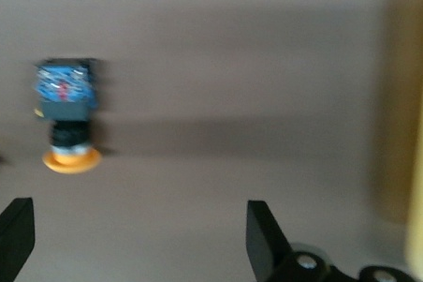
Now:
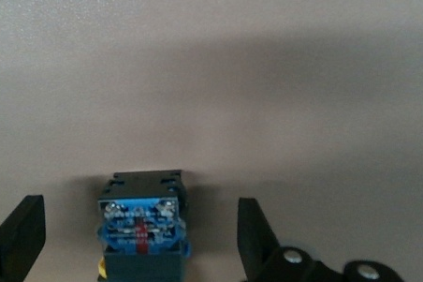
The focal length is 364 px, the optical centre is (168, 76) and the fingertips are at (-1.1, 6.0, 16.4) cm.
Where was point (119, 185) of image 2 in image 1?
[51, 63]
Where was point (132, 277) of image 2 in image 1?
[57, 115]
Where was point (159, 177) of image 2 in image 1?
[77, 60]
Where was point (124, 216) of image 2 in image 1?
[52, 78]
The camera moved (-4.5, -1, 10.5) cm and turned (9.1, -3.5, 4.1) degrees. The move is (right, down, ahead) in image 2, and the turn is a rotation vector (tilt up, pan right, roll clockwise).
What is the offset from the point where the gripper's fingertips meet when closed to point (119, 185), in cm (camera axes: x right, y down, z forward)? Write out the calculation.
Match in image 1: (51, 63)
Lens distortion: small
Corrected for the turn = (51, 63) rotated by (-9.1, 3.5, -4.1) degrees = (76, 128)
Shift in y = 128 - 185 = -57 px
Pixels from centre = 128 - 76 = 52 px
Depth = (focal length * move down - pixels from centre * move ahead) / shift = (364 * (-1) - 52 * 10.5) / (-57) = (-364 - 546) / (-57) = -910 / (-57) = 16.0 cm
Right of the camera = (x - centre x) * depth / focal length = (119 - 168) * 16.0 / 364 = -2.2 cm
Down from the camera = (y - centre y) * depth / focal length = (185 - 76) * 16.0 / 364 = 4.8 cm
From the fingertips = (right, down, depth) - fingertips = (-2.2, 4.8, 16.0) - (-1.1, 6.0, 16.4) = (-1.1, -1.2, -0.4) cm
Is that point where the fingertips would close? maybe
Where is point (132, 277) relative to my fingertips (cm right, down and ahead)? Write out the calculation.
Match in image 1: (57, 115)
Lens distortion: small
Corrected for the turn = (57, 115) rotated by (-9.1, 3.5, -4.1) degrees = (83, 181)
Shift in y = 181 - 277 = -96 px
Pixels from centre = 181 - 76 = 105 px
Depth = (focal length * move down - pixels from centre * move ahead) / shift = (364 * (-1) - 105 * 10.5) / (-96) = (-364 - 1102.5) / (-96) = -1466.5 / (-96) = 15.3 cm
Right of the camera = (x - centre x) * depth / focal length = (132 - 168) * 15.3 / 364 = -1.5 cm
Down from the camera = (y - centre y) * depth / focal length = (277 - 76) * 15.3 / 364 = 8.4 cm
From the fingertips = (right, down, depth) - fingertips = (-1.5, 8.4, 15.3) - (-1.1, 6.0, 16.4) = (-0.4, 2.4, -1.1) cm
Is that point where the fingertips would close? no
